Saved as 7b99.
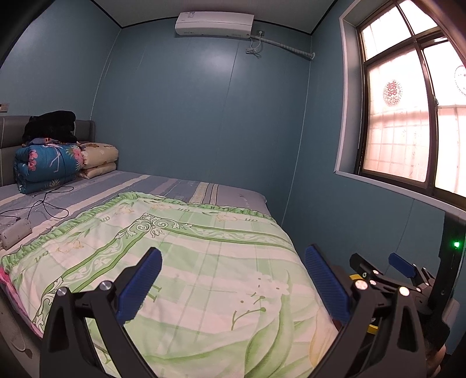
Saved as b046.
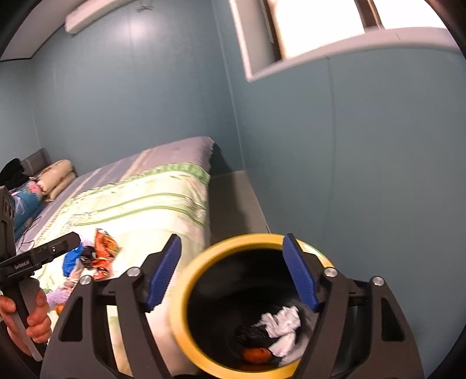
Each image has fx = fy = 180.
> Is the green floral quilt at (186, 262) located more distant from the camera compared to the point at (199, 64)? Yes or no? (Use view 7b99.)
no
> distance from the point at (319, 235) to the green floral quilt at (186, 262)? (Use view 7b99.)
roughly 97cm
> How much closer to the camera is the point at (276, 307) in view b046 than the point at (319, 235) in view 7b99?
75cm
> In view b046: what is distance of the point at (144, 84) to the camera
roughly 134cm
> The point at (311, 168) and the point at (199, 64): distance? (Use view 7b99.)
roughly 165cm
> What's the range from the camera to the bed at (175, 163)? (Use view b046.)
roughly 94cm
